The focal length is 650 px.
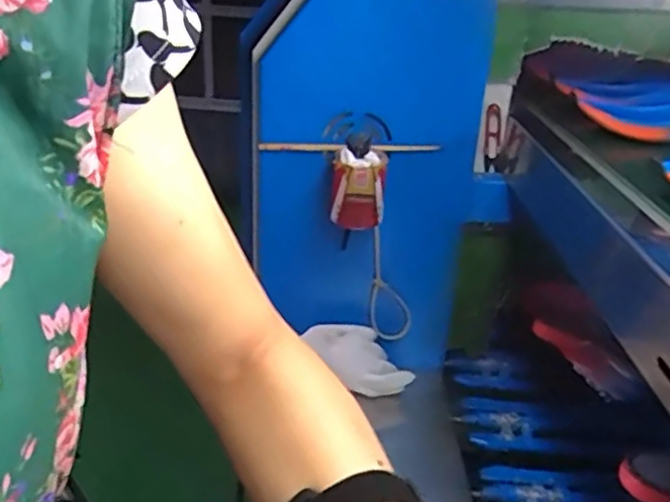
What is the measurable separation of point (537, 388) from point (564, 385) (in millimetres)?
44

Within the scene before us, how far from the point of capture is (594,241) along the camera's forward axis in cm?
55.5

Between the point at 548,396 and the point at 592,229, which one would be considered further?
the point at 548,396

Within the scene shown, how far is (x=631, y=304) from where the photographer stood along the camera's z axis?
0.488 m

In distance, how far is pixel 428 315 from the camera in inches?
36.98

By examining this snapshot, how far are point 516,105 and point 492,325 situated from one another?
34.1cm

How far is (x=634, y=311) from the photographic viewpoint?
485mm

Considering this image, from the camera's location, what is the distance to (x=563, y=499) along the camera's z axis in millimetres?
797

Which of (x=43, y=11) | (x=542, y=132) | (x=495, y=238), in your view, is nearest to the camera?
(x=43, y=11)

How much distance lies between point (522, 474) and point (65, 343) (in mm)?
719

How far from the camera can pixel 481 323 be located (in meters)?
1.030

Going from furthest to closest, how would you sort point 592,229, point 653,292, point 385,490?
point 592,229 → point 653,292 → point 385,490

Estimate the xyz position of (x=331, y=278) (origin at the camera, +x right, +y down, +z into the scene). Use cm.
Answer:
(-0.4, 3.8, 90.5)

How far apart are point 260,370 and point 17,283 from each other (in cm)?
17.9

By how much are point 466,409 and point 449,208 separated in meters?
0.289

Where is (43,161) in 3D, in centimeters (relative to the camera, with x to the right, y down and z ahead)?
(-10.3, -3.2, 23.1)

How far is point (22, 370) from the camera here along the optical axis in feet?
0.668

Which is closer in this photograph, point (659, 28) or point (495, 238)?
point (659, 28)

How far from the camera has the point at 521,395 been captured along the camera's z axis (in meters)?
1.024

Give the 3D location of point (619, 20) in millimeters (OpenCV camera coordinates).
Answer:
(346, -280, 788)

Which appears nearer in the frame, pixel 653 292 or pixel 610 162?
pixel 653 292

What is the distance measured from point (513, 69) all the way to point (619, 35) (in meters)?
0.132

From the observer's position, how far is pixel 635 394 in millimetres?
932
